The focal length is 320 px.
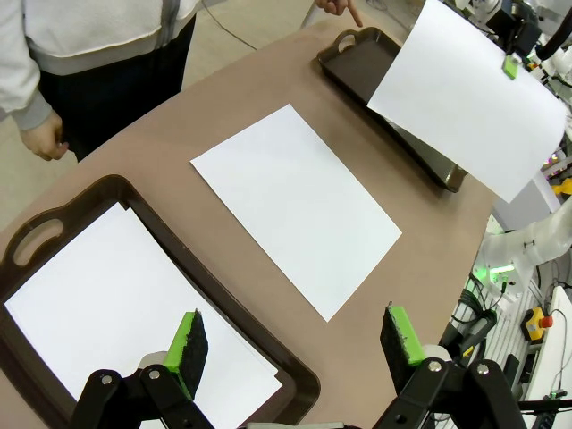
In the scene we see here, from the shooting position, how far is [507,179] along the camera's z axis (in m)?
0.439

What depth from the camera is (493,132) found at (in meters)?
0.404

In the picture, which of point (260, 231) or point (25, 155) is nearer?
point (260, 231)

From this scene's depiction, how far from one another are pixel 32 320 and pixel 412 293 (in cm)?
55.7

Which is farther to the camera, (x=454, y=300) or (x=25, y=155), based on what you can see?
(x=25, y=155)

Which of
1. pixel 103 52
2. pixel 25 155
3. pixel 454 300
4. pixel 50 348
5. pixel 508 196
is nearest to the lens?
pixel 50 348

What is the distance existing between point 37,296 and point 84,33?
1.171 feet

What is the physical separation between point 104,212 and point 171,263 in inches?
4.36

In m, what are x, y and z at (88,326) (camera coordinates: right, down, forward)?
(-0.233, 0.129, 0.315)

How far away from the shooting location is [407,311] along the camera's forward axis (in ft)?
1.587

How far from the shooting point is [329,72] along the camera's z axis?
57.6 cm

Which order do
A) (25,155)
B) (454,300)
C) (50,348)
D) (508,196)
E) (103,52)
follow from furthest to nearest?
(25,155) > (454,300) > (508,196) > (103,52) > (50,348)

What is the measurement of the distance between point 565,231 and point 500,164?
0.392m

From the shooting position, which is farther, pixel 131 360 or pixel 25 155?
pixel 25 155

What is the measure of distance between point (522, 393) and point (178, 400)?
3.690ft

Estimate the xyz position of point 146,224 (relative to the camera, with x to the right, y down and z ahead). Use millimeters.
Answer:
(-177, 10, 383)

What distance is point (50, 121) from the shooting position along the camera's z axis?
1.284 feet

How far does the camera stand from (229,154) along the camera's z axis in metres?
0.464

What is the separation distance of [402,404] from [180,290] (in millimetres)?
335

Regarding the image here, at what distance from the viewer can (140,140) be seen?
1.386 ft

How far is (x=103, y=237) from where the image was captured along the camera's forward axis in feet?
1.173

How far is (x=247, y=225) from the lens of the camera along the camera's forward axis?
1.435ft

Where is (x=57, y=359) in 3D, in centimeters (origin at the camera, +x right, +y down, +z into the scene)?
(-26.9, 16.8, 28.6)
